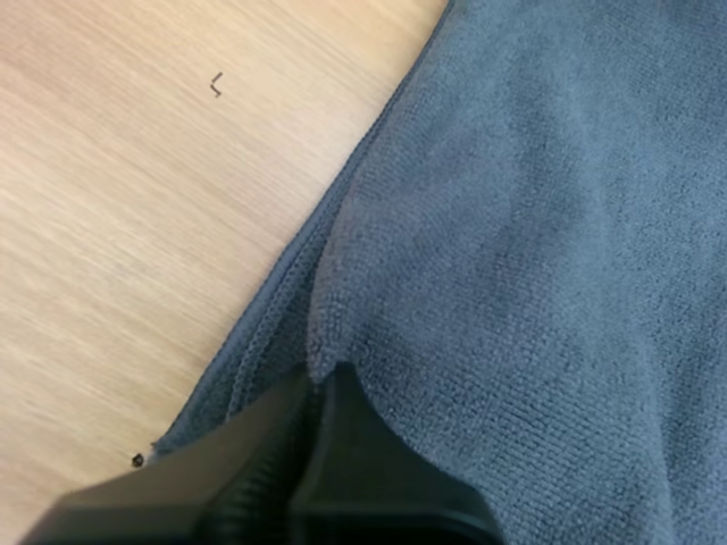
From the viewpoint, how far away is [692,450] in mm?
153

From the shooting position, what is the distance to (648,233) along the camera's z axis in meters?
0.18

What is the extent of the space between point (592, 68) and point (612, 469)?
164 millimetres

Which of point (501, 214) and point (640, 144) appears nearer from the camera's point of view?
point (501, 214)

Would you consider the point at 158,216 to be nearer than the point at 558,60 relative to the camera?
Yes

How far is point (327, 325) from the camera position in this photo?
12.4 cm

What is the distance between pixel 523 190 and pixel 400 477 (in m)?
0.13

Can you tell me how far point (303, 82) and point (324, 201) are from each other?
4.6 centimetres

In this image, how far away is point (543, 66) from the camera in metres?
0.19

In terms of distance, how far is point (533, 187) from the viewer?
6.67 inches

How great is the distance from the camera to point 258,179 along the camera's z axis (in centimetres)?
14.4

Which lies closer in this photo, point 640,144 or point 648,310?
point 648,310

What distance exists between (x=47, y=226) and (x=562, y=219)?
0.17 m

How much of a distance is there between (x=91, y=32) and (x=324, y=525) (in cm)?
16.1

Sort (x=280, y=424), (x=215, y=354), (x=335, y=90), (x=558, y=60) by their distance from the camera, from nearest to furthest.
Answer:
(x=280, y=424)
(x=215, y=354)
(x=335, y=90)
(x=558, y=60)

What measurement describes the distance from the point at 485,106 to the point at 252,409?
0.14m

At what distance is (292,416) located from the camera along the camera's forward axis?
88 mm

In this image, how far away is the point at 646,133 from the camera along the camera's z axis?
19.3cm

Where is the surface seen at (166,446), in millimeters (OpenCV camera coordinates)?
(-55, 47, 117)

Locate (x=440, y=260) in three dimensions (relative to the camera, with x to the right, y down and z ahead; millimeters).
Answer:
(23, -3, 150)

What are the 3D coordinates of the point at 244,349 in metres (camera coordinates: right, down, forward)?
(-0.037, 0.023, 0.128)

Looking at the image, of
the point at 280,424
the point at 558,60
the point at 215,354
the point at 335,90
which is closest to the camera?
the point at 280,424

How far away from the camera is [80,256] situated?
0.12 m
